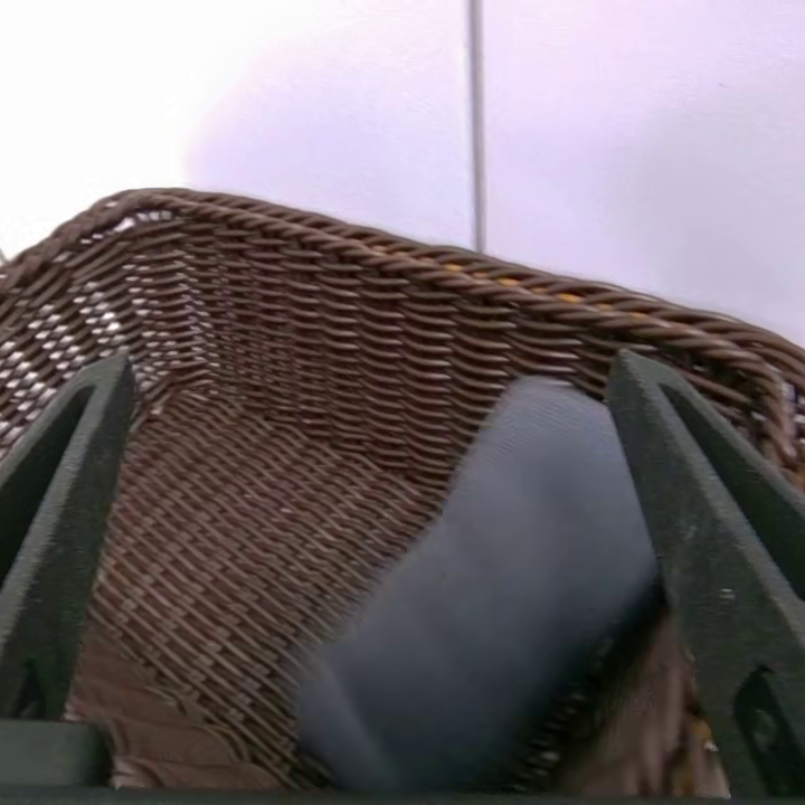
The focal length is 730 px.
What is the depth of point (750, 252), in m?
0.189
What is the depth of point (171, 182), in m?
0.343
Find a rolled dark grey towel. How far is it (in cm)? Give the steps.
Location: (512, 558)
Edge pixels: (409, 547), (580, 677)
Size in the image = sqrt((580 - 409)^2 + (677 - 547)^2) = 215 px
Real size: about 6.0 cm
Depth = focal length * real size / size in the image = 730 * 6.0 / 215 = 20.4 cm
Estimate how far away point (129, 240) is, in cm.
33.1
